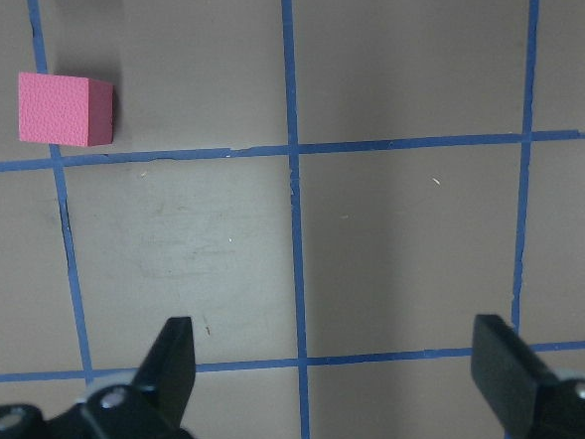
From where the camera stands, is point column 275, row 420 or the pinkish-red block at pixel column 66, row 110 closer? pinkish-red block at pixel column 66, row 110
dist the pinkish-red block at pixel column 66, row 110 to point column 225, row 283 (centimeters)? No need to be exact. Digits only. 23
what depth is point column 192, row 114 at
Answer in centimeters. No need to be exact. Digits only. 46
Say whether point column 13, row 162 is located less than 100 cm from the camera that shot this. yes
